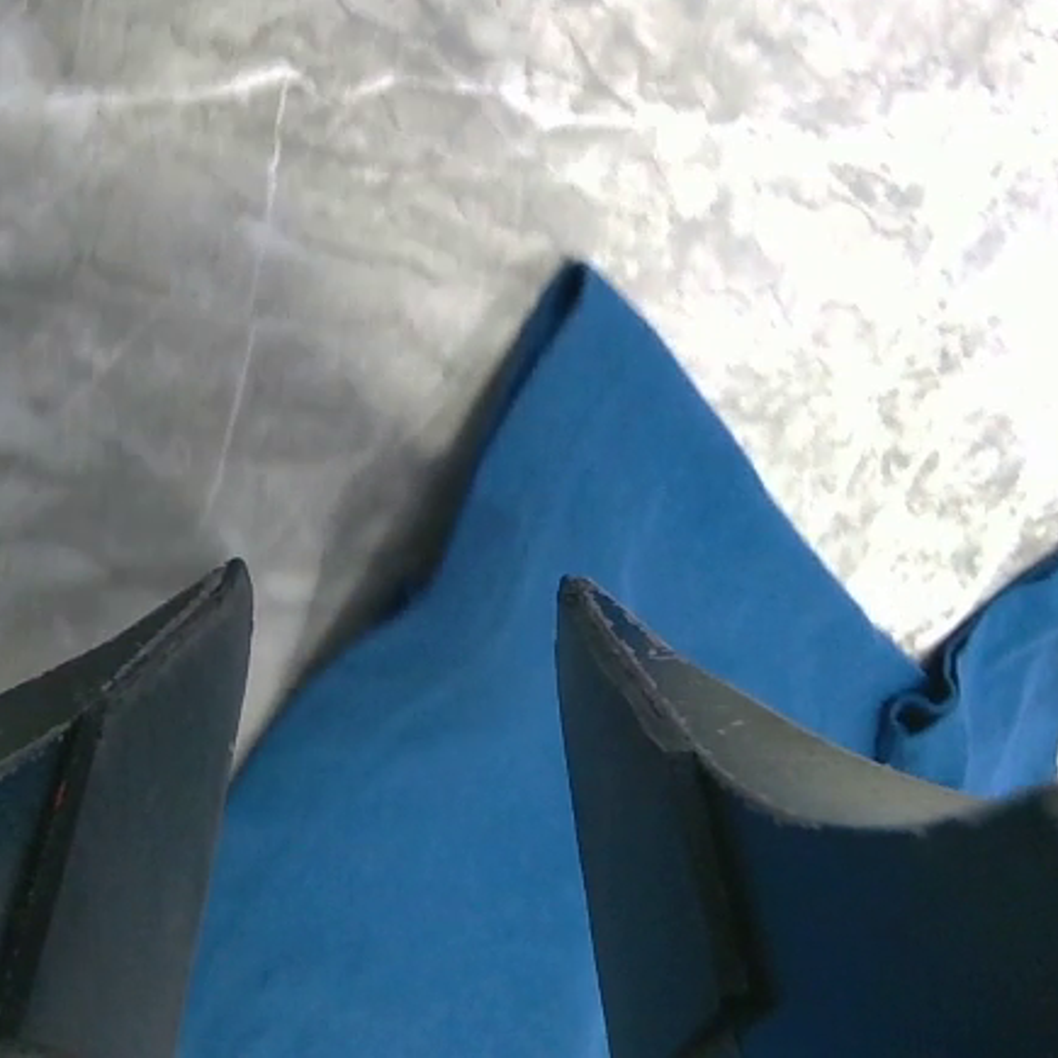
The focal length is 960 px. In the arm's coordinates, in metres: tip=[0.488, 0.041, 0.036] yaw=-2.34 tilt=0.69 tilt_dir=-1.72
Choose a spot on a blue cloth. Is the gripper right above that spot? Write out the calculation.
Blue cloth: at (397, 913)
Going straight down, the gripper lands at: (340, 536)
Offset right in the picture: about 0.011 m
Offset up in the picture: about -0.112 m
Picture right, in the arm's axes = (cos(yaw), sin(yaw)) = (cos(-2.34), sin(-2.34)) = (-0.696, -0.718)
Picture up, in the arm's axes = (-sin(yaw), cos(yaw)) = (0.718, -0.696)
Move = offset right * picture right + offset up * picture up = 0.011 * (-0.696, -0.718) + (-0.112) * (0.718, -0.696) = (-0.088, 0.070) m
New position = tip + move = (0.488, 0.041) + (-0.088, 0.070) = (0.400, 0.111) m
Distance to move = sqrt((-0.088)^2 + 0.070^2) = 0.112 m
Lined up (within 0.02 m)? 0.112 >= 0.02, so no
